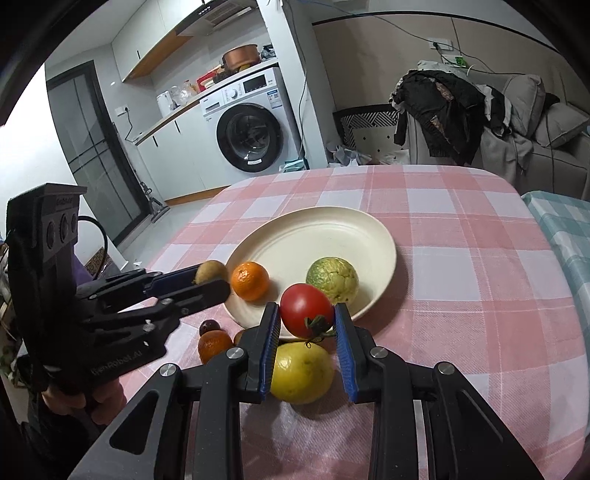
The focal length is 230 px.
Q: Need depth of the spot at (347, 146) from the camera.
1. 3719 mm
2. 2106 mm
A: 2
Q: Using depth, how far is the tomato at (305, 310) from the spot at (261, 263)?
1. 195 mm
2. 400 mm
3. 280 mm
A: 1
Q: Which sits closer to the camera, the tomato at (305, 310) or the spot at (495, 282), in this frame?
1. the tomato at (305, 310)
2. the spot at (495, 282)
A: 1
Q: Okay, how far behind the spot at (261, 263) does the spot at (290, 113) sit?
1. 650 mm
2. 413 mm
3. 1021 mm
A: 3
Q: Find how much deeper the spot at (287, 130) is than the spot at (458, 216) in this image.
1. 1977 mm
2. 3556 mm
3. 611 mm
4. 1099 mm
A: 4
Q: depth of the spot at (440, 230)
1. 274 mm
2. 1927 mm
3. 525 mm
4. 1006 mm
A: 1
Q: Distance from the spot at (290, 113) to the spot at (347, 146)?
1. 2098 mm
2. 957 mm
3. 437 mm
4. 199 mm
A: 2
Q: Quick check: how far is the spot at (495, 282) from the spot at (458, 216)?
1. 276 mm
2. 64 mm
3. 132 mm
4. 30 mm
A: 3
